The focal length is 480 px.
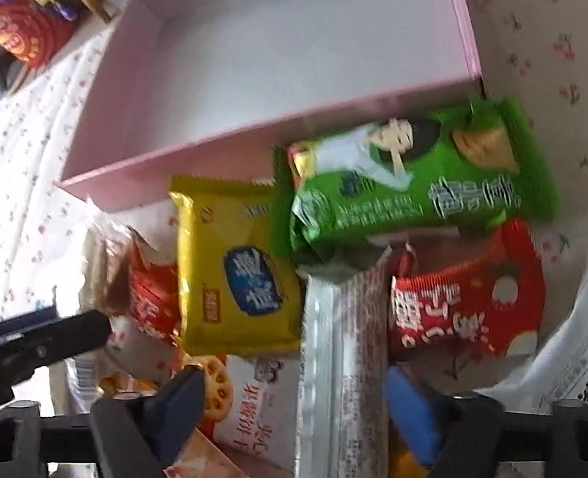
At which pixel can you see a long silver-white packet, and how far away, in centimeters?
[341, 381], 17.0 centimeters

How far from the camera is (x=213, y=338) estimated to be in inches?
7.56

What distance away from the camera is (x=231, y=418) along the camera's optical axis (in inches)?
8.01

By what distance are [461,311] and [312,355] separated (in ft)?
0.19

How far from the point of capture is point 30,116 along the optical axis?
1.536ft

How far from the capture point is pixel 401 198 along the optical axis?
176 millimetres

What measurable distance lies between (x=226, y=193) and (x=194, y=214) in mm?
21

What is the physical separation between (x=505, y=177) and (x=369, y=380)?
9.1cm

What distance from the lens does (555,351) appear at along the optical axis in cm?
14.8

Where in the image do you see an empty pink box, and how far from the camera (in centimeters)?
(144,173), 26.0 centimeters

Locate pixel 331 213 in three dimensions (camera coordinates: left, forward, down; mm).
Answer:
(-15, 187, -10)

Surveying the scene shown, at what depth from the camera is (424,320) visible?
164 millimetres

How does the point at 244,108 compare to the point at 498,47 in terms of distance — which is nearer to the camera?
the point at 498,47

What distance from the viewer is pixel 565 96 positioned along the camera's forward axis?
0.20 meters

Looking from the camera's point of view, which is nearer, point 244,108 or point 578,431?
point 578,431

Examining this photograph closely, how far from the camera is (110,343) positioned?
26.6 cm

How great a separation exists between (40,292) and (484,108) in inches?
12.66

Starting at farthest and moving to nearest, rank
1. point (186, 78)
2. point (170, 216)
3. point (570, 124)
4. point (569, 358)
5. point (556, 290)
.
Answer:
point (186, 78) → point (170, 216) → point (570, 124) → point (556, 290) → point (569, 358)

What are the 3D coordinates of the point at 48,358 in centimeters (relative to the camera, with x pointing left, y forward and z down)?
(10.0, 17.1, 4.8)
